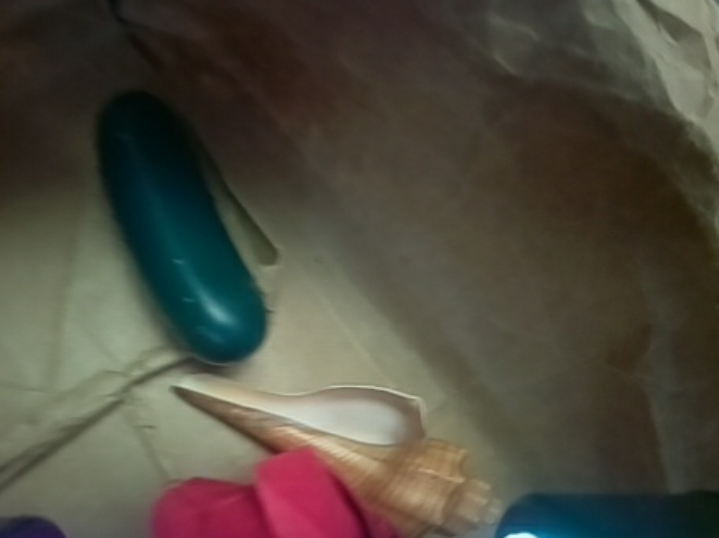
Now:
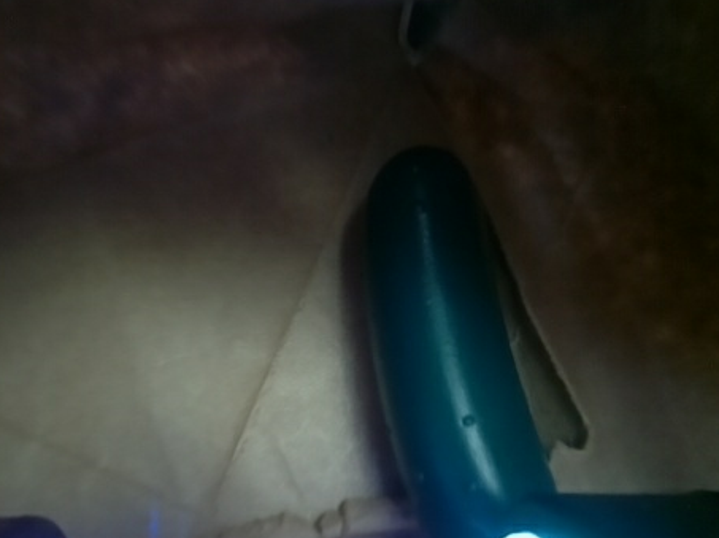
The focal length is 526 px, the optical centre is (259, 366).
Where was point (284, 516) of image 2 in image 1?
[103, 373]
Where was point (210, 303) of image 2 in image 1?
[14, 244]
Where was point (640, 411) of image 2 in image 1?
[346, 238]
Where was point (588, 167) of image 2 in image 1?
[255, 75]
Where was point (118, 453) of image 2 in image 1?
out of view
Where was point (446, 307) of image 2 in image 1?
[156, 195]
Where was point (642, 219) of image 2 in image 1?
[299, 101]
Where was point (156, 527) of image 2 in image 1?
[15, 408]
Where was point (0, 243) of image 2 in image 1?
out of view
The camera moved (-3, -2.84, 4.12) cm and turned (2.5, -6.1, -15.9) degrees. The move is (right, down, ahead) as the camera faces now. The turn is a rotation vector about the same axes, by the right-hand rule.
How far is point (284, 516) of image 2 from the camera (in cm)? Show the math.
Same point in image 1: (103, 373)
Lens distortion: small
Corrected for the turn = (103, 373) rotated by (-2.5, 6.1, 15.9) degrees = (162, 361)
Disparity in y = 361 − 516 = -155 px
Pixels from centre = 361 − 366 = -5 px
Depth = (focal length × move down − pixels from centre × move ahead) ÷ disparity = (526 × (-2.84) − (-5) × 4.12) ÷ (-155) = (-1493.84 − (-20.6)) ÷ (-155) = -1473.24 ÷ (-155) = 9.5 cm
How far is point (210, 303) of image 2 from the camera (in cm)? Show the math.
Same point in image 1: (14, 244)
Lens distortion: small
Corrected for the turn = (14, 244) rotated by (-2.5, 6.1, 15.9) degrees = (118, 220)
Disparity in x = 118 − 210 = -92 px
Pixels from centre = 118 − 259 = -141 px
Depth = (focal length × move right − pixels from centre × move ahead) ÷ disparity = (526 × (-3) − (-141) × 4.12) ÷ (-92) = (-1578 − (-580.92)) ÷ (-92) = -997.08 ÷ (-92) = 10.8 cm
